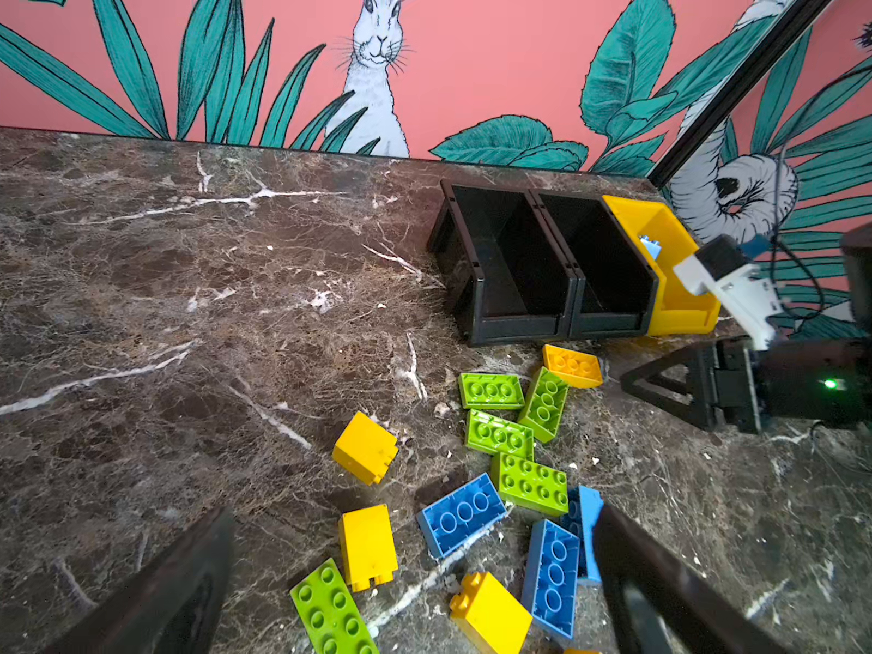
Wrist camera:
Prompt: In this photo, is the gripper on the left or the right side of the green lego located at (x=327, y=609)?
Response: right

Prompt: is the robot's gripper to the right of the yellow studded plastic brick located at (x=367, y=541)? True or false?
Response: true

Prompt: After a forward step of 4cm, would the gripper's fingertips sit short of the green lego located at (x=327, y=609)? True or false?
Response: true

